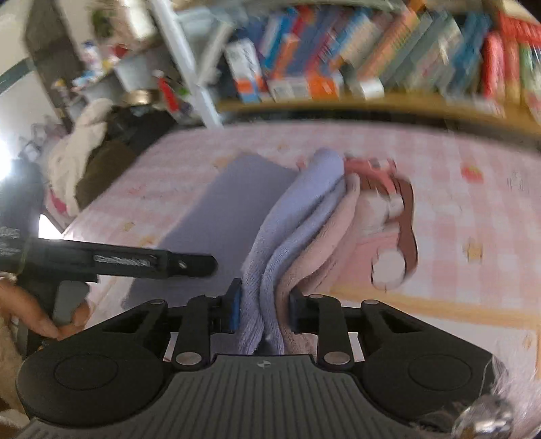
> Can you tell if the spot at (145, 225) is closer to the camera than the spot at (96, 178)? (yes/no)
Yes
> how far is the spot at (145, 225) from the spot at (355, 288) in real life
12.7 inches
> What's the camera depth reading for the spot at (136, 161)?
24.5 inches
> what is the distance from camera to the spot at (400, 71) minus the distance to the spot at (355, 288)
6.2 inches
> Check whether the distance from the camera to the spot at (290, 59) exceeds 40 inches. (yes/no)
No
> Quick sanity check: the spot at (81, 105) more than 79 inches out from the camera? (yes/no)
No
